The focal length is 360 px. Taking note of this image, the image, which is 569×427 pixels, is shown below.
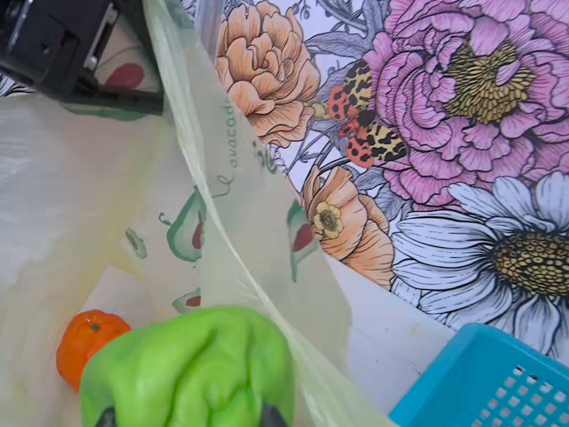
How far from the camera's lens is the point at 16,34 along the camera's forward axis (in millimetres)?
101

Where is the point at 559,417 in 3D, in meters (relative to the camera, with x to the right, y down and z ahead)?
(0.239, 0.174, 0.403)

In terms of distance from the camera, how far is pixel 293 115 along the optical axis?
0.70m

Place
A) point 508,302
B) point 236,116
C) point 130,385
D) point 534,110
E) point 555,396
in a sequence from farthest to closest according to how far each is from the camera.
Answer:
1. point 508,302
2. point 534,110
3. point 555,396
4. point 236,116
5. point 130,385

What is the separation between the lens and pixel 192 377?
0.285 ft

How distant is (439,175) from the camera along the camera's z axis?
59.6cm

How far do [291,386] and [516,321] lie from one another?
0.57 m

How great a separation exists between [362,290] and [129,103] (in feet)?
1.69

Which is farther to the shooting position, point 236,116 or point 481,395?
point 481,395

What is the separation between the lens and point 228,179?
0.656 feet

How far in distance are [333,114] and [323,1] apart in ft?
0.55

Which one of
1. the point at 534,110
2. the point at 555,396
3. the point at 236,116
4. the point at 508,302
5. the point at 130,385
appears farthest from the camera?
the point at 508,302

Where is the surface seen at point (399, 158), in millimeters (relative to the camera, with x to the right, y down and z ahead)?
(163, -77, 620)

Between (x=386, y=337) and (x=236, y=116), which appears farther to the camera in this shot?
(x=386, y=337)

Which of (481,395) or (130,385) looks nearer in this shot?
(130,385)

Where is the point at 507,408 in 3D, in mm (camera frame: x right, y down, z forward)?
(209, 180, 421)

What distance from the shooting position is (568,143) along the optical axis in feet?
1.70

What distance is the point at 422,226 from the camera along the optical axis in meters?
0.62

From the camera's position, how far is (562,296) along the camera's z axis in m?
0.55

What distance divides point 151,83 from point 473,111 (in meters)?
0.49

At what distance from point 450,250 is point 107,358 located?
59.1 centimetres

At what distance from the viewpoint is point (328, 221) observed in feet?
2.33

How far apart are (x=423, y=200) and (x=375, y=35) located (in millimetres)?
242
